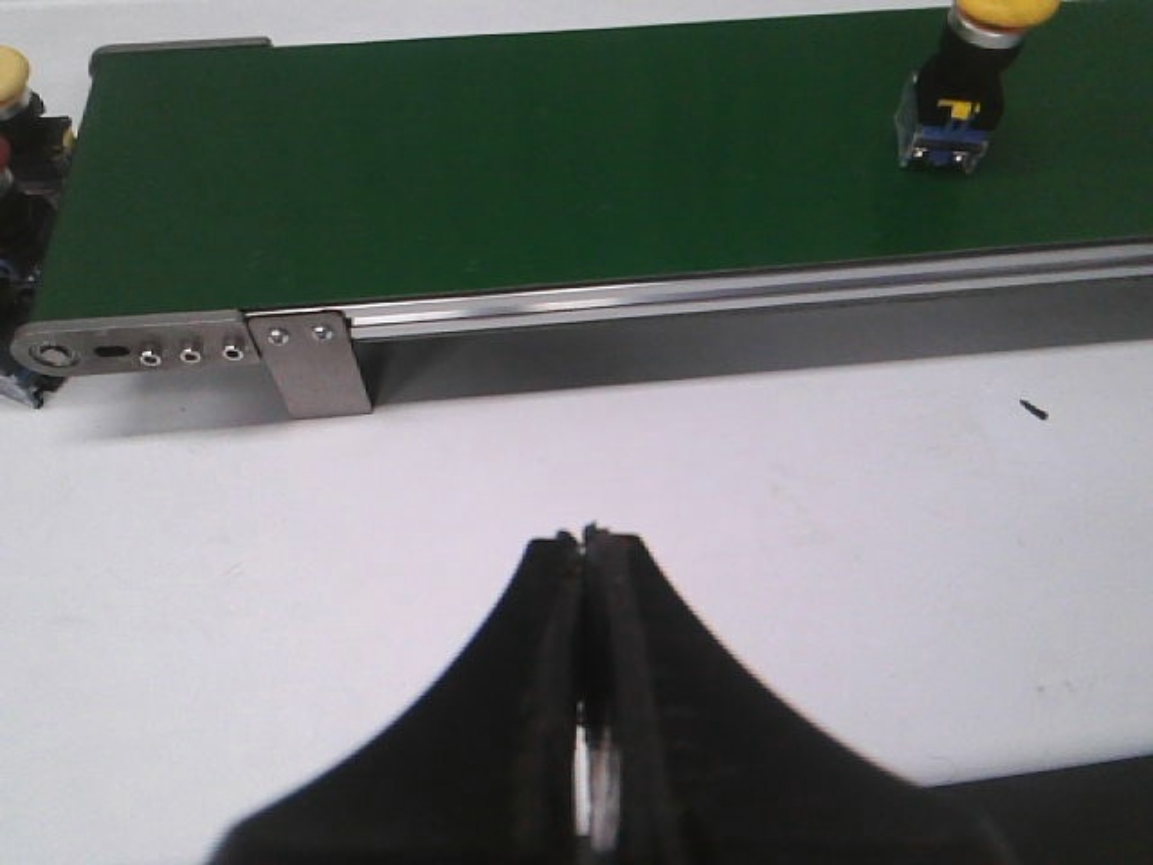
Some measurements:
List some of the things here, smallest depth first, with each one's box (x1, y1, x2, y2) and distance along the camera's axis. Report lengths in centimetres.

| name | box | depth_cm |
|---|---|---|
| black and yellow device | [895, 0, 1059, 173] | 34.0 |
| green board | [36, 0, 1153, 321] | 35.1 |

